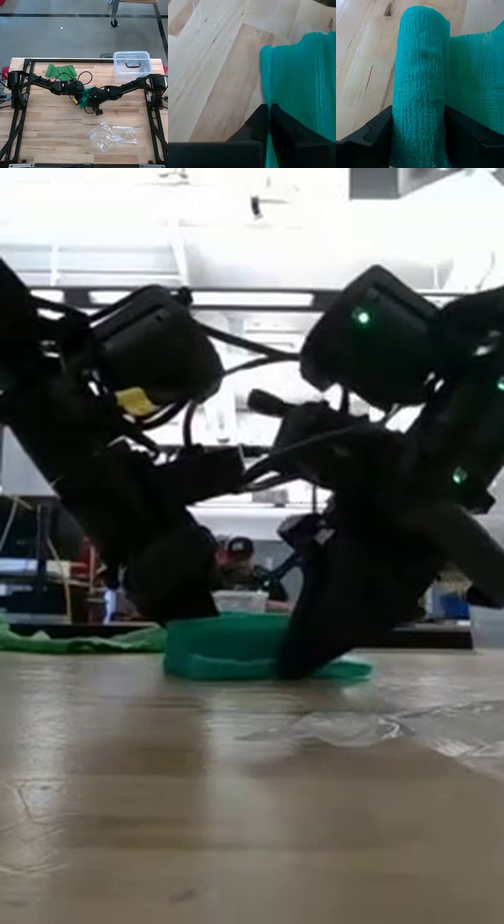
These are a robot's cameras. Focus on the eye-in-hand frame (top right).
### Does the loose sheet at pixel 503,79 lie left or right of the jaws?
Right.

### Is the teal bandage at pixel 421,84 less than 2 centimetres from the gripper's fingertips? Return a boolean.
False

